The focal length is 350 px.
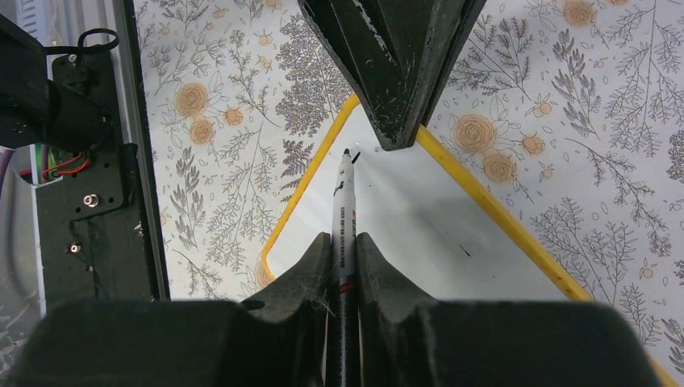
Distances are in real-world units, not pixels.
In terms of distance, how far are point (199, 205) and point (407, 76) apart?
293mm

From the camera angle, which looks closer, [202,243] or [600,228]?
[600,228]

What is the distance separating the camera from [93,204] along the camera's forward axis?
37.2 cm

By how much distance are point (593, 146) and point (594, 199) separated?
1.97 inches

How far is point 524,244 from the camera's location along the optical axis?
5.79 inches

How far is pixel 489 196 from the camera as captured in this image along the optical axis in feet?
0.495

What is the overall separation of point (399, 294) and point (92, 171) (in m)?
0.420

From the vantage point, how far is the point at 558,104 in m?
0.331

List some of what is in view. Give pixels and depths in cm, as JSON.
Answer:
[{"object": "marker", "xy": [345, 205], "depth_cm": 14.8}]

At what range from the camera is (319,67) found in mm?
370

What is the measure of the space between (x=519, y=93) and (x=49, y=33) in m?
0.551

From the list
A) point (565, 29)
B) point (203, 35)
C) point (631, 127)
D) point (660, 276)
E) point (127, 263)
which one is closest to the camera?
point (660, 276)

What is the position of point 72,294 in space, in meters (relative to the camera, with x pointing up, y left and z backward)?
(-0.103, 0.288, -0.365)

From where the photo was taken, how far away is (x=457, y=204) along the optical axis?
0.527ft

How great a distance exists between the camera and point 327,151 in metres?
0.203

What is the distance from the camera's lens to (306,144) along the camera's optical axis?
35.9 centimetres

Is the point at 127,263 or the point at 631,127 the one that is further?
the point at 127,263

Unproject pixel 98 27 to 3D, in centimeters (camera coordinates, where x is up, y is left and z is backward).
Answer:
(20.6, 30.0, -41.8)
